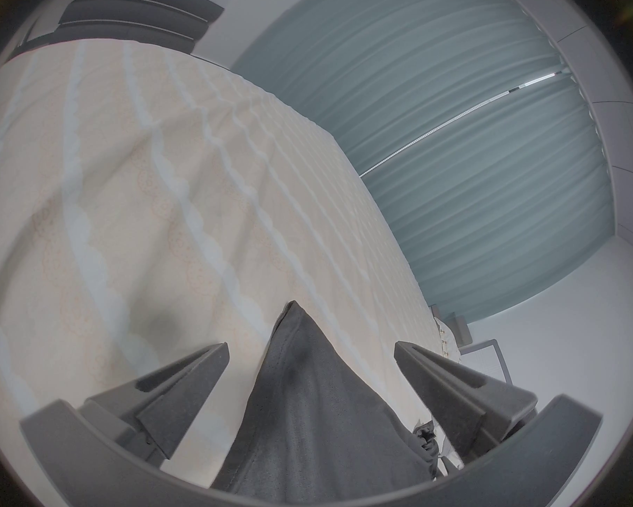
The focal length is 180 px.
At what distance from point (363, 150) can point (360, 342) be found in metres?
1.335

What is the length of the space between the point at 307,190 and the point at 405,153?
1188mm

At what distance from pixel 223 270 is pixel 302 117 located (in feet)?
2.437

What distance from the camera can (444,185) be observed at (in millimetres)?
1089

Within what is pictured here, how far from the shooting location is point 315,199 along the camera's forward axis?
0.316 meters

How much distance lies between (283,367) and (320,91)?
167.8cm

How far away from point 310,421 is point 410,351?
0.104 m

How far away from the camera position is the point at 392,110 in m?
1.023

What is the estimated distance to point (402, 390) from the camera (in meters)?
0.276

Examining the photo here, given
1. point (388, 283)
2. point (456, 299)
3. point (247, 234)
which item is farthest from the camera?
point (456, 299)

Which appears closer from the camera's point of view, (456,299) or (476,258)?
(476,258)

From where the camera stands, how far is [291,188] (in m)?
0.262

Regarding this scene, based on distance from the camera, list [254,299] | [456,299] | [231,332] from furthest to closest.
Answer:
[456,299] > [254,299] > [231,332]

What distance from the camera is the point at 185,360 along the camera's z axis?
61mm

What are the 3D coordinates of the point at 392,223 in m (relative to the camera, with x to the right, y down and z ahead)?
(0.582, -0.233, 1.330)

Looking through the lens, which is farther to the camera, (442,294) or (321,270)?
(442,294)

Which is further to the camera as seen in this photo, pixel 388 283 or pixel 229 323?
pixel 388 283

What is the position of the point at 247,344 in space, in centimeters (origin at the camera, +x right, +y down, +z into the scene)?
(-4.8, 6.3, 11.3)

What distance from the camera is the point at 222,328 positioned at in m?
0.104

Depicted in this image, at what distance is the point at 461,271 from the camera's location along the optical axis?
1.273 m

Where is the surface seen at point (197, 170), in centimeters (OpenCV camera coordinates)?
(-10.7, -7.6, 13.7)

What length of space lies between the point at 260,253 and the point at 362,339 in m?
0.185

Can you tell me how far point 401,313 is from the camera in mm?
466
